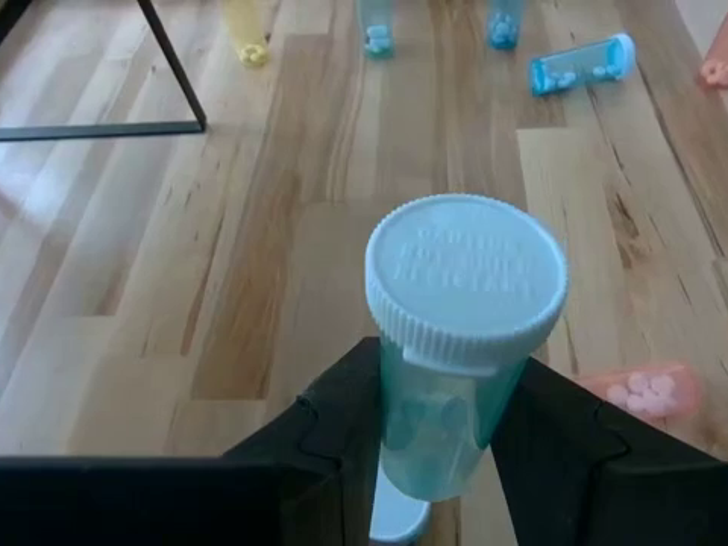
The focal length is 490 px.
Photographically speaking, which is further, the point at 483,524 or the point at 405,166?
the point at 405,166

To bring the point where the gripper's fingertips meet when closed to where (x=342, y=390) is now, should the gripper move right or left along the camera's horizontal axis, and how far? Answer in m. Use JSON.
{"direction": "left", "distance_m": 0.021}

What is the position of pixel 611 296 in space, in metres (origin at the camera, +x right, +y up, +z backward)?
(0.123, -0.012, -0.236)

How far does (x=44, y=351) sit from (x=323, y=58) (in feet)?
0.858

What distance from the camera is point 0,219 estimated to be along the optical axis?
31.7cm

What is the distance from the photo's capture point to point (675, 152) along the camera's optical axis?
27.9 cm

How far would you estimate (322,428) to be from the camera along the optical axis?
66mm

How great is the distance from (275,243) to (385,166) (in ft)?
0.269

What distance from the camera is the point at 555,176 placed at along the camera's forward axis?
0.920 feet

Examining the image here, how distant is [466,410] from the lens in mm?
75

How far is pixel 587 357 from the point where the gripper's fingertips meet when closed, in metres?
0.144

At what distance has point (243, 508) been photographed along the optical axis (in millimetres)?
35

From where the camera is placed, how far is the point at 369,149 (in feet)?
1.017

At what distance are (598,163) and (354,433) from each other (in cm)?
27.1

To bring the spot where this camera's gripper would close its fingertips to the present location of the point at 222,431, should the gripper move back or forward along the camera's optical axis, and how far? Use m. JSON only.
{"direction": "forward", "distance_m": 0.119}

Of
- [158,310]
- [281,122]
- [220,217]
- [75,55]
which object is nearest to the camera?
[158,310]

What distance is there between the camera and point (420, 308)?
0.061 m

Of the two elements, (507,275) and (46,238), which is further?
(46,238)

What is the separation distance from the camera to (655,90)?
12.10 inches

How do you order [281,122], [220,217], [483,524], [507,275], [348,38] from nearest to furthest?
[507,275]
[483,524]
[220,217]
[281,122]
[348,38]

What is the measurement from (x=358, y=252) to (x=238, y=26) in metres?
0.205

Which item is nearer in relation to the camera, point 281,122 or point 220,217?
point 220,217

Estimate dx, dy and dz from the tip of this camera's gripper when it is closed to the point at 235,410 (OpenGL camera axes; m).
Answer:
(-0.077, -0.044, -0.123)

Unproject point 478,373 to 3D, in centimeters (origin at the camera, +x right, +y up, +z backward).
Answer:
(1.5, -1.3, -6.4)

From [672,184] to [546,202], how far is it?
0.240ft

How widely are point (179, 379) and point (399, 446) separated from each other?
0.181 metres

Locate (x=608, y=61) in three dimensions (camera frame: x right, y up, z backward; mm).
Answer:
(161, 139, -312)
